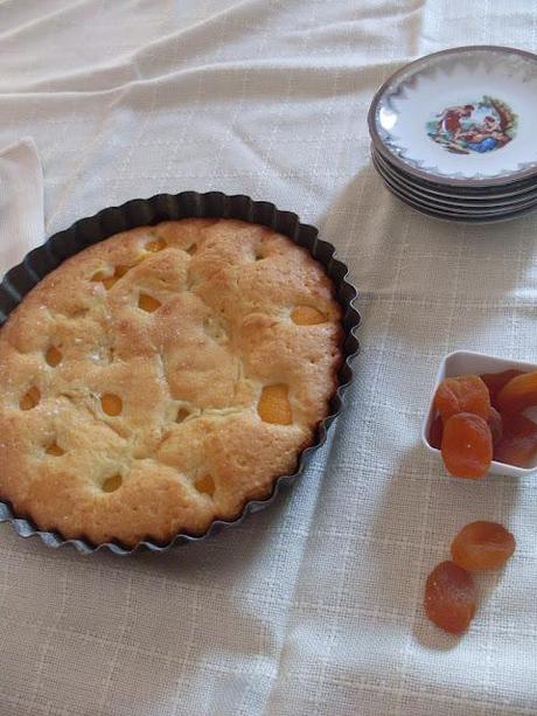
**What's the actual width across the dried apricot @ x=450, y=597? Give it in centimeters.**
Just about 3.0 cm.

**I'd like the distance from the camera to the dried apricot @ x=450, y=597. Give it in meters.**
Close to 0.676 m.

